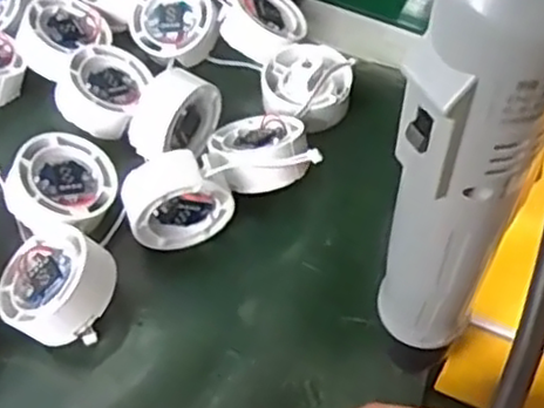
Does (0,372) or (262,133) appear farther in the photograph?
(262,133)

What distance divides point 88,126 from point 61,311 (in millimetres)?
133

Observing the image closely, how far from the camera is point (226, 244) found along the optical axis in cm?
42.6

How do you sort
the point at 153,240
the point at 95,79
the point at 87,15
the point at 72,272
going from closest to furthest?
the point at 72,272 → the point at 153,240 → the point at 95,79 → the point at 87,15

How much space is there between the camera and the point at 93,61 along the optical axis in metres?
0.452

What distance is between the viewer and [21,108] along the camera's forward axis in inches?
19.44

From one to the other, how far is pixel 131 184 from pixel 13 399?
119mm

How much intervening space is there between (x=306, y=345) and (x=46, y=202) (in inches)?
6.08

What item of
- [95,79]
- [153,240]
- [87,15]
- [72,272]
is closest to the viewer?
[72,272]

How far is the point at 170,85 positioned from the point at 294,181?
0.087 metres

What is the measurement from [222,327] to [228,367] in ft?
0.069

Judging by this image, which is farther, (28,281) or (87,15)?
(87,15)

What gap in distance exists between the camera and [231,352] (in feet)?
1.199

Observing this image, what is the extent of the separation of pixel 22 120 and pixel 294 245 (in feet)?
0.656

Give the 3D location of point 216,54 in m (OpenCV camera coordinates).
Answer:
(-0.037, -0.099, 0.500)

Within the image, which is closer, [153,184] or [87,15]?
[153,184]

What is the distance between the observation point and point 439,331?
0.268m

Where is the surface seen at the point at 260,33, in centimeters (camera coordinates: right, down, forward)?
(-0.7, -10.6, 47.3)

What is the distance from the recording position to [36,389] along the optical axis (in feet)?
1.216

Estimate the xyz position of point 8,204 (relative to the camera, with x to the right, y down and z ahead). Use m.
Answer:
(-0.141, 0.000, 0.407)

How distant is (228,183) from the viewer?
39.9cm

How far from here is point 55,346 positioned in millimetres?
377

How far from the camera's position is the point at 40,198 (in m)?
0.396
